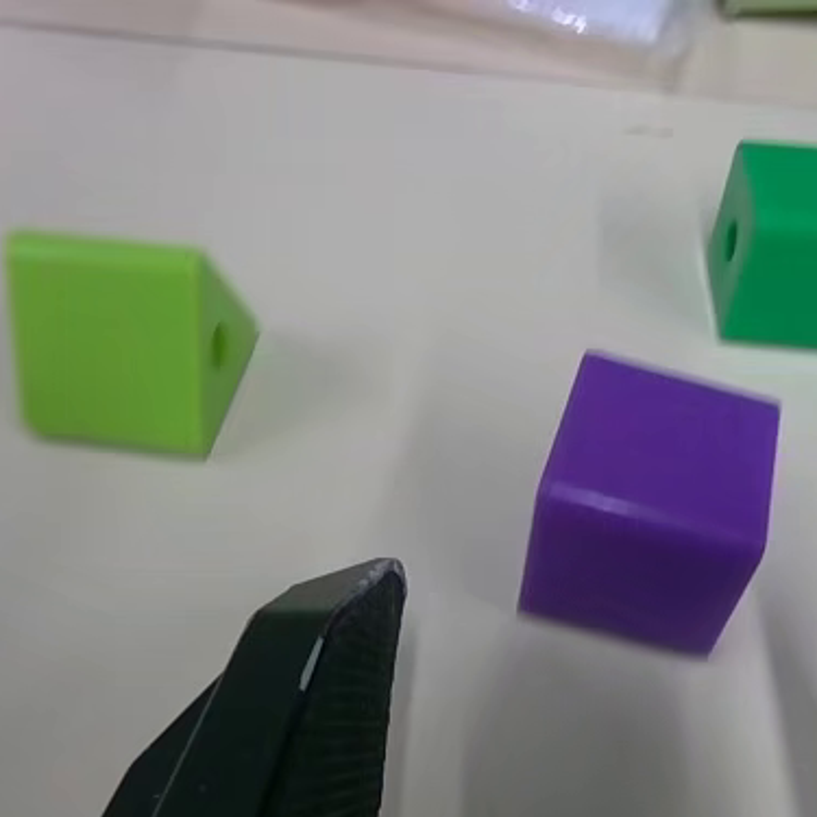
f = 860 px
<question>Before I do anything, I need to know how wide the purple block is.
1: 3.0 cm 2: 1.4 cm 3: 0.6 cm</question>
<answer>1</answer>
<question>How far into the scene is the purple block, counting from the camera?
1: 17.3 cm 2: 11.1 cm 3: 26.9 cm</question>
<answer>2</answer>
